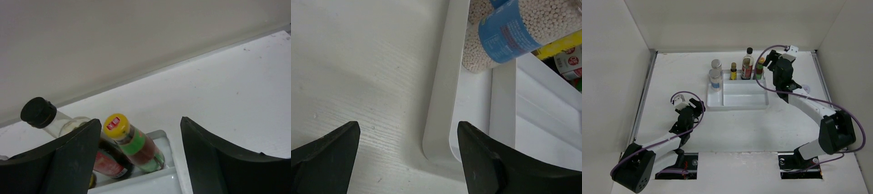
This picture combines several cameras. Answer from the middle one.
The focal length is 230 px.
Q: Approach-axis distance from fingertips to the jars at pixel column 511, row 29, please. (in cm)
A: 11.3 cm.
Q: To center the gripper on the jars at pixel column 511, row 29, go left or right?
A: Right.
